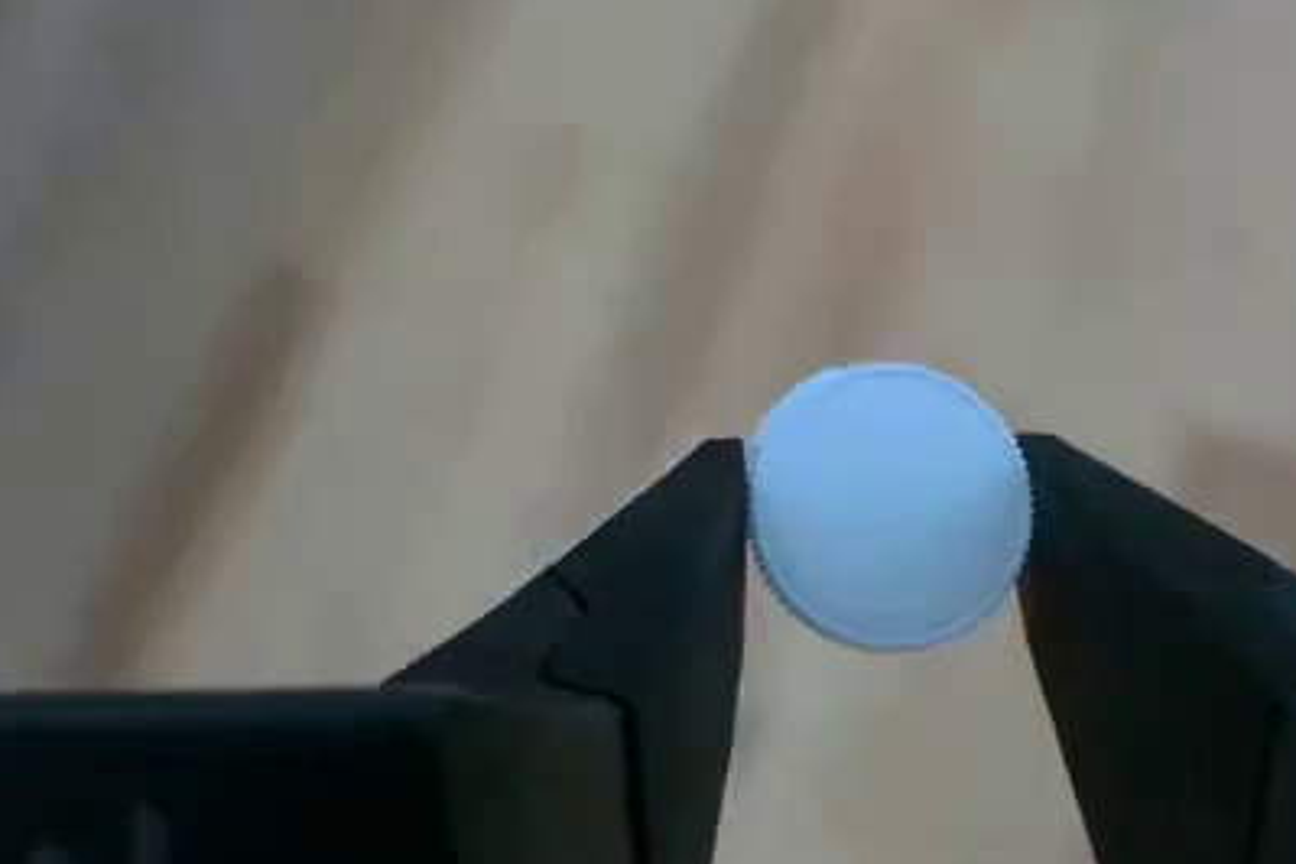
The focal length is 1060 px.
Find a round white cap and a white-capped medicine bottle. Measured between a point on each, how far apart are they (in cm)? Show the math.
Round white cap: at (784, 518), depth ~ 9.4 cm
White-capped medicine bottle: at (888, 505), depth ~ 9.5 cm
Gap in the image plane ~ 0.9 cm
Depth gap = 9.5 - 9.4 = 0.1 cm
Straight-line distance = sqrt(gap in the image plane**2 + depth gap**2) = sqrt(0.9**2 + 0.1**2) = 0.9 cm
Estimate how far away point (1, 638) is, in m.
0.321
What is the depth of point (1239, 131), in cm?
33.9
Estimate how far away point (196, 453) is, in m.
0.337
